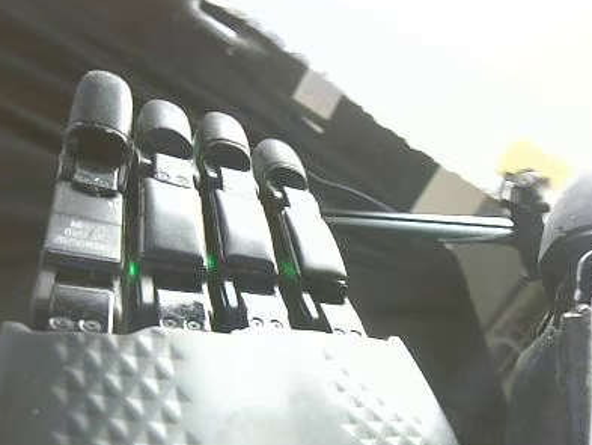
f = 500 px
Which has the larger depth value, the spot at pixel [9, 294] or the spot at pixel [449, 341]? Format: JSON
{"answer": "spot at pixel [449, 341]"}
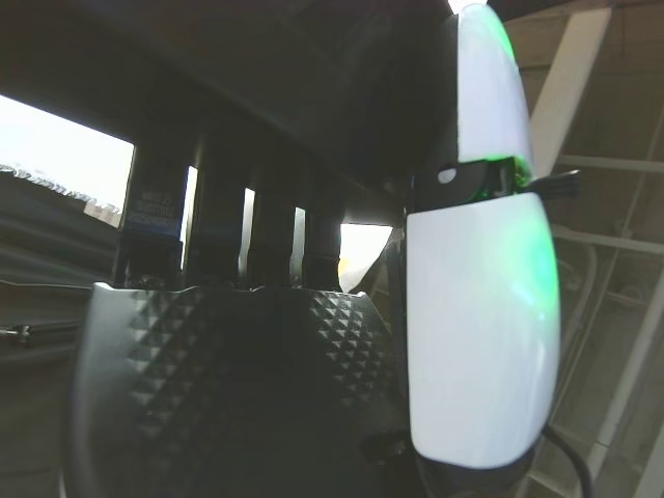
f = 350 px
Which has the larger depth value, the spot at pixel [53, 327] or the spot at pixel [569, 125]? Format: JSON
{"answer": "spot at pixel [569, 125]"}
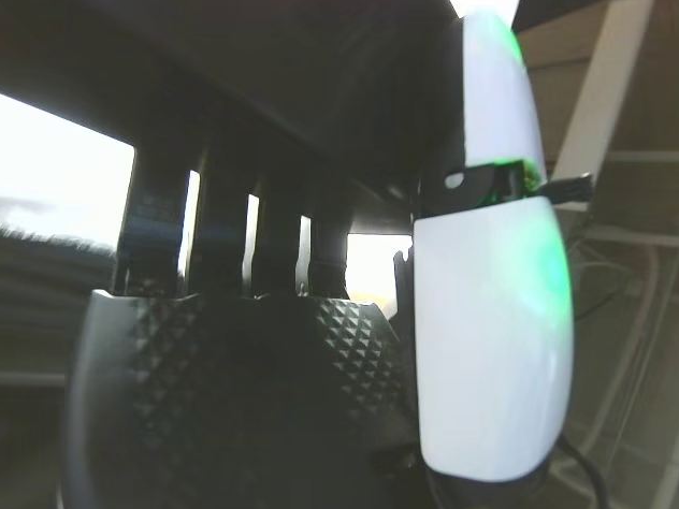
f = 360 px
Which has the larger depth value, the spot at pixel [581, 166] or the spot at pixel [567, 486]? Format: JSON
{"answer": "spot at pixel [581, 166]"}
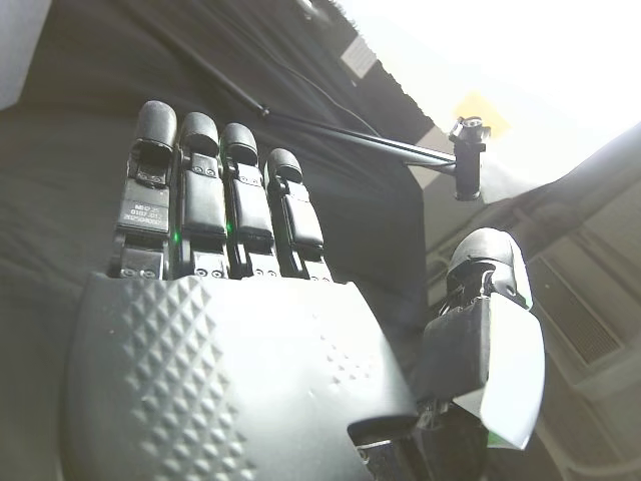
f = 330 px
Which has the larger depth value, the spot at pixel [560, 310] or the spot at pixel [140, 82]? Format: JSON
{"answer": "spot at pixel [560, 310]"}
